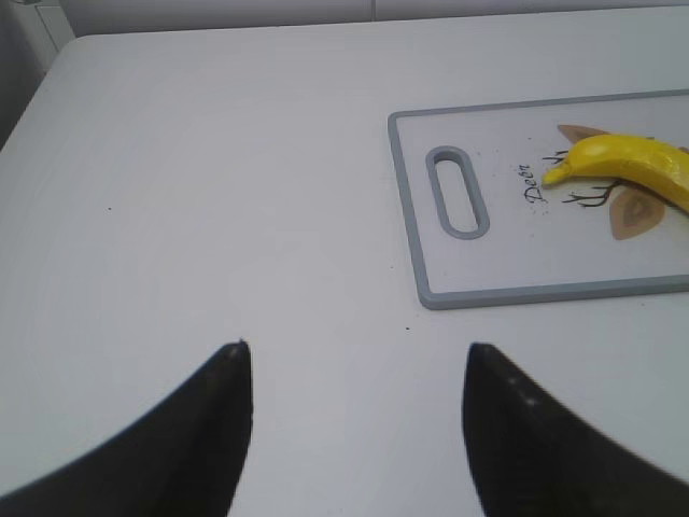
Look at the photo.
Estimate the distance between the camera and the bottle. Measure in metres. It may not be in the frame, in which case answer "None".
None

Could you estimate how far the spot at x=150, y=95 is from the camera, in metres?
0.579m

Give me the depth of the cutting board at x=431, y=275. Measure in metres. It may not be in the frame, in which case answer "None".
0.406m

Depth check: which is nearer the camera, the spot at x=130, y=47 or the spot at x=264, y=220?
the spot at x=264, y=220

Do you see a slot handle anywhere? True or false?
true

